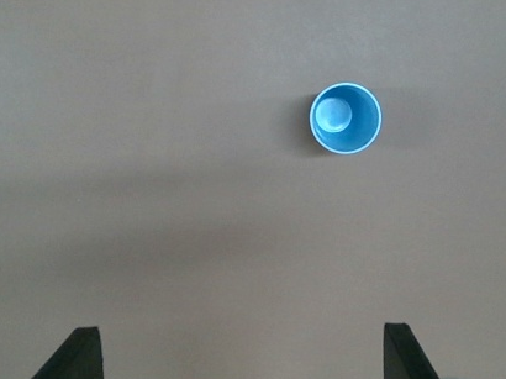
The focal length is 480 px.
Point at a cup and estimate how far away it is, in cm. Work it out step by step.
Location: (343, 112)
Endpoints: (345, 83), (345, 153)
Span in the image = 153 - 83 = 70 px
Actual span ≈ 8.5 cm
Depth = focal length * actual span / span in the image = 480 * 8.5 / 70 = 58.3 cm
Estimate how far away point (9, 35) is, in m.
0.622
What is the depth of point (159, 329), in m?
0.673
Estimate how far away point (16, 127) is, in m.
0.637
